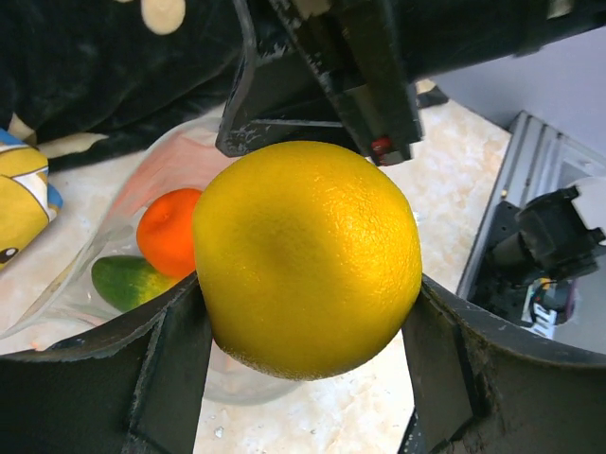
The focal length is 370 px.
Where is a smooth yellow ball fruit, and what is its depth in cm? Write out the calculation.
Location: (306, 235)
Edges: (280, 144), (337, 373)
Span in pixels = √((337 − 280)² + (373 − 144)²) = 236 px
Physical span ≈ 6.7 cm
Distance from the camera = focal length × physical span / span in pixels = 370 × 6.7 / 236 = 10.5 cm
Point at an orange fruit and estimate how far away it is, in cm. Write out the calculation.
Location: (165, 241)
Edges: (163, 273), (170, 192)
Span in pixels = √((170 − 163)² + (273 − 192)²) = 81 px
Physical span ≈ 6.9 cm
Distance from the camera = focal length × physical span / span in pixels = 370 × 6.9 / 81 = 31.5 cm
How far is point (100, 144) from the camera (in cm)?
43.1
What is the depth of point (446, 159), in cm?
55.7
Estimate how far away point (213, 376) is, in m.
0.36
